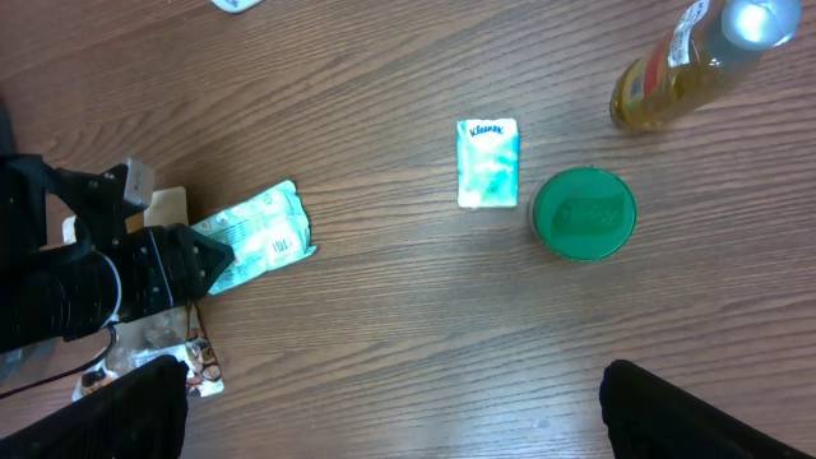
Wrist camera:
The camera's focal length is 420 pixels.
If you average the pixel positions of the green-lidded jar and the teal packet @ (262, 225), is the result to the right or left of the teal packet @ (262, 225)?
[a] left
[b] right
b
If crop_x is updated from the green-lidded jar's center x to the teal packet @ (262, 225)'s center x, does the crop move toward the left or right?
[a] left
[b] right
a
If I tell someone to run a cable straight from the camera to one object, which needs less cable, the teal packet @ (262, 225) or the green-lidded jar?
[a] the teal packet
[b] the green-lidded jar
b
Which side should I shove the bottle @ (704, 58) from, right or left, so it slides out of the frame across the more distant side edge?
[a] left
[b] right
b
